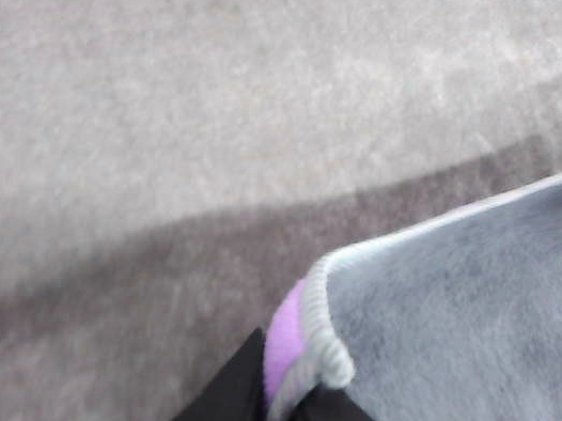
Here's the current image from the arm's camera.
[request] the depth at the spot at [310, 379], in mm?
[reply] The camera is 89mm from the spot at [310, 379].
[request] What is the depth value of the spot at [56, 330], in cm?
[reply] 12cm.
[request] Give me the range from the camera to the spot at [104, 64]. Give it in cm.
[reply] About 14cm from the camera.
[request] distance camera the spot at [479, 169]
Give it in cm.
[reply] The spot at [479, 169] sits about 22cm away.
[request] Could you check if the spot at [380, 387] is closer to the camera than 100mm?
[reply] No.
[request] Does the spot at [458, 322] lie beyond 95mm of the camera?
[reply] Yes.
